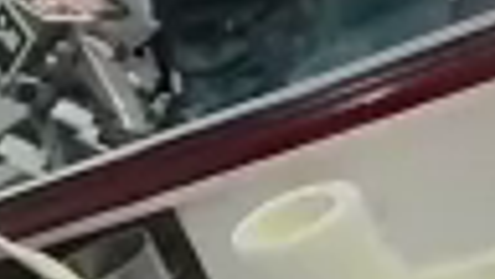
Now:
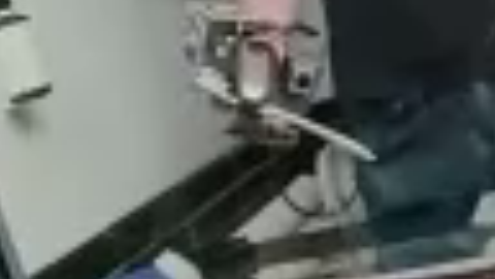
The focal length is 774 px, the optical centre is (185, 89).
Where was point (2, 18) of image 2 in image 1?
out of view
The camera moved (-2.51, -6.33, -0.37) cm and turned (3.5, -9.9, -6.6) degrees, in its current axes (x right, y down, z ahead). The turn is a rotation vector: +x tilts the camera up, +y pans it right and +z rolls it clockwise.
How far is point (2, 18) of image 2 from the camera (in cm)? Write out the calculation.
Same point in image 1: out of view, so can't triangulate
Depth ≈ 104.7 cm
